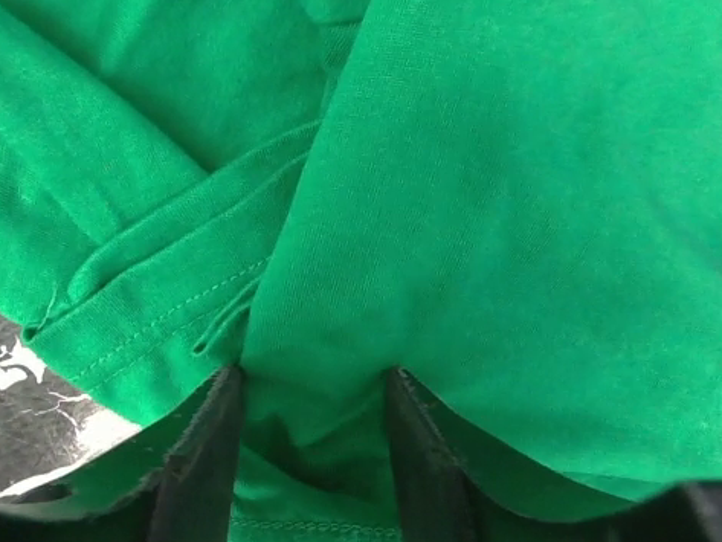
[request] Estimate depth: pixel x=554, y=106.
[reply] 131 millimeters
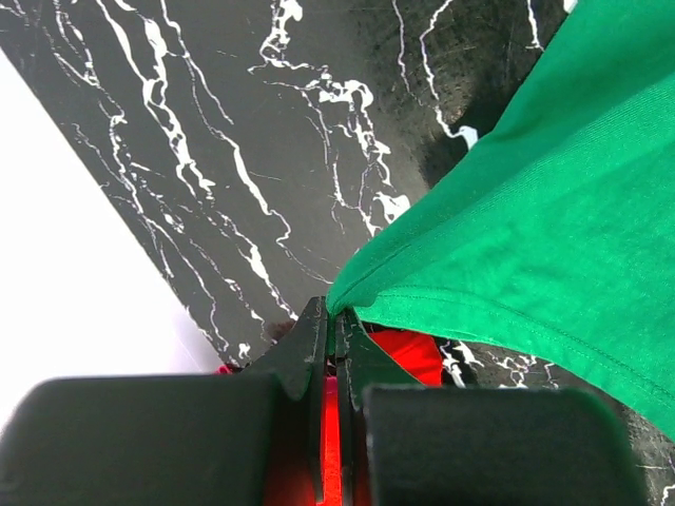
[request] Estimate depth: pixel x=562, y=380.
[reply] 255 millimeters
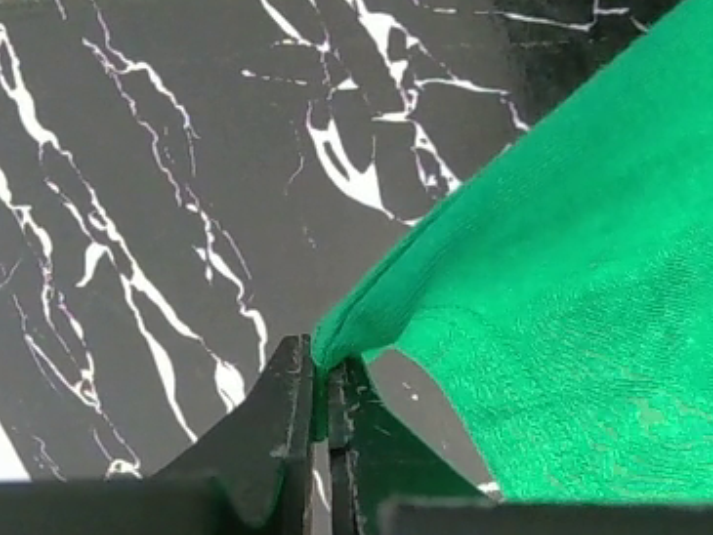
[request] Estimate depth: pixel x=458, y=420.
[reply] 197 millimeters
